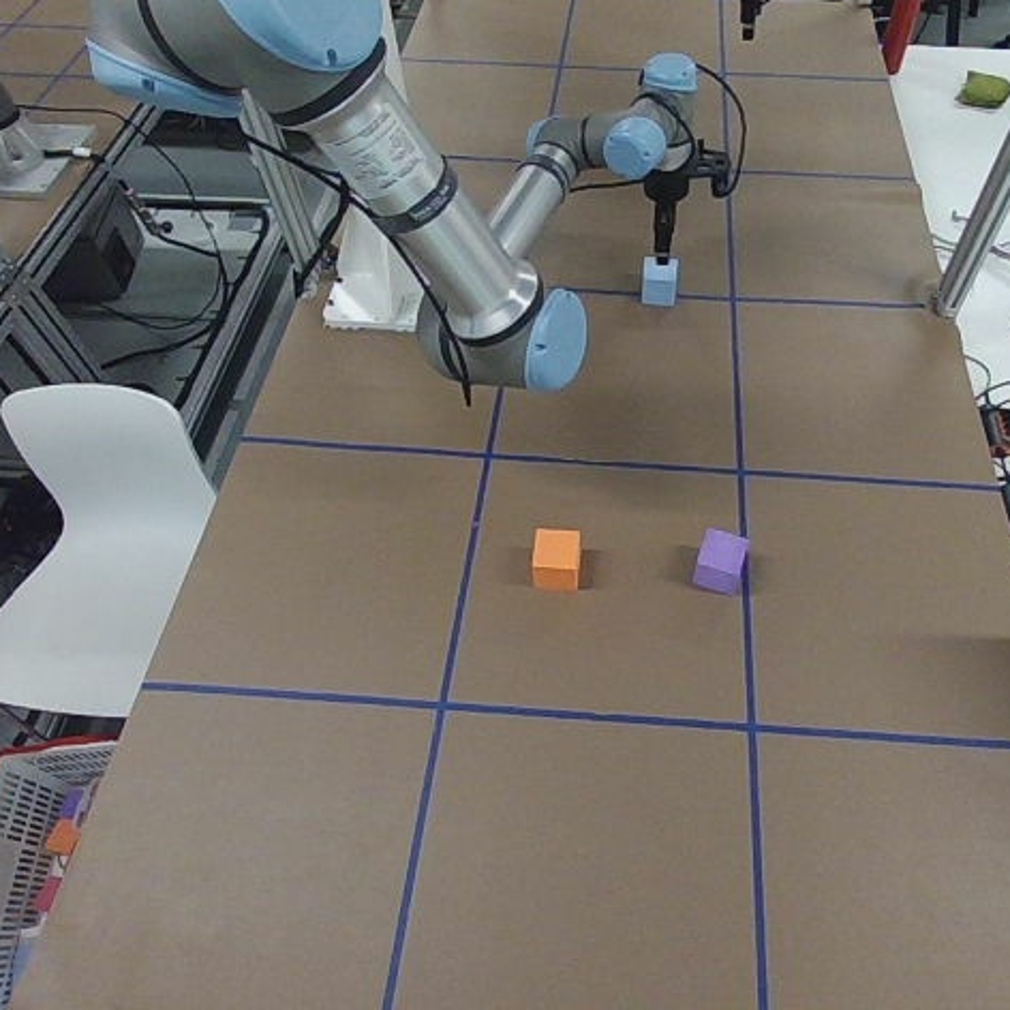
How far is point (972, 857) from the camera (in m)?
0.92
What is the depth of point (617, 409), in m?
1.31
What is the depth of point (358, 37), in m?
0.60
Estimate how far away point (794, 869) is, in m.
0.91
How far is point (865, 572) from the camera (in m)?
1.14
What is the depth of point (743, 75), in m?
1.92
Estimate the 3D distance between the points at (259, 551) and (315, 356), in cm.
39.0
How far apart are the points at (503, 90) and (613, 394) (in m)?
0.97
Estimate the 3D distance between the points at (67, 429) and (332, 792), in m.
0.94
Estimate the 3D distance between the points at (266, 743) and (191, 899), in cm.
18.0
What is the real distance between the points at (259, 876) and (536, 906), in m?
0.32
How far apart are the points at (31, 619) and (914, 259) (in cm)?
183.1
